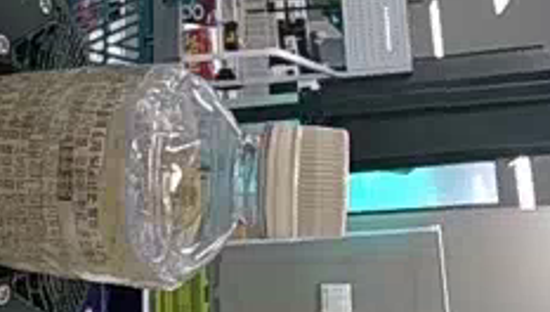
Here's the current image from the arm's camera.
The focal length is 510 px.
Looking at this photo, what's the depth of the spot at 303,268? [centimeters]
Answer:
Maybe 214.1 cm.
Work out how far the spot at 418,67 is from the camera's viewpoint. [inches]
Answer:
It's 61.3 in away.
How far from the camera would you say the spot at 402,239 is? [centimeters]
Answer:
Its depth is about 211.2 cm.
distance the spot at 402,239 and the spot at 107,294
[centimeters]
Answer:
118.5 cm or so.
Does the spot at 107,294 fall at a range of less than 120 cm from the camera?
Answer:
no
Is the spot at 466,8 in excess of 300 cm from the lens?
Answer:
yes
